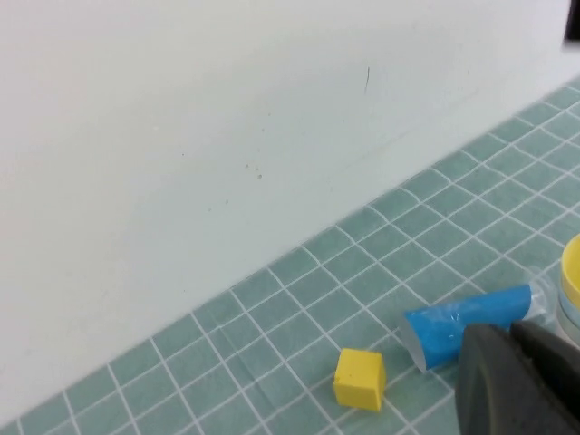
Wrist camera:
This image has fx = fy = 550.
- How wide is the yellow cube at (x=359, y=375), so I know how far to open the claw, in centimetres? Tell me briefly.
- The true width of the yellow cube at (x=359, y=375) is 4.5 centimetres.
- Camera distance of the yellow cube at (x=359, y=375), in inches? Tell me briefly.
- The yellow cube at (x=359, y=375) is at a depth of 18.0 inches.
